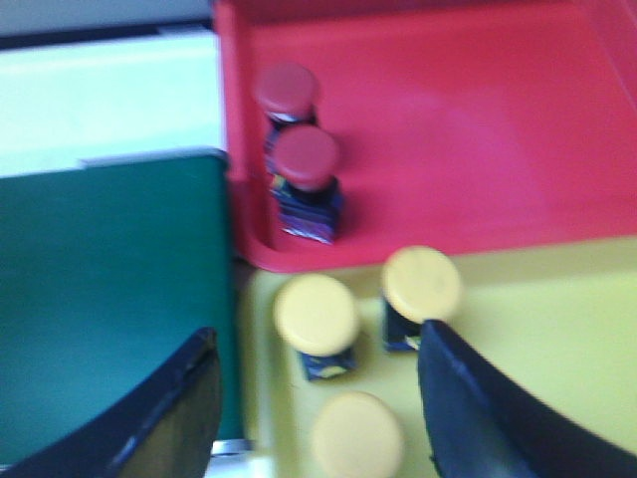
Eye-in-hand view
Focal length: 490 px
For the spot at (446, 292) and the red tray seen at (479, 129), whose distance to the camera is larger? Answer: The red tray seen at (479, 129).
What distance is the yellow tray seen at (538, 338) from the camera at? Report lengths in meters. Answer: 0.299 m.
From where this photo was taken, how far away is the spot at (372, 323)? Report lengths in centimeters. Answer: 30.3 cm.
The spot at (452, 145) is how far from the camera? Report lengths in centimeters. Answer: 36.3 cm.
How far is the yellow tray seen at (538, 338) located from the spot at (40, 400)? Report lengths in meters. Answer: 0.270 m.
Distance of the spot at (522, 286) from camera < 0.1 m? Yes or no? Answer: No.
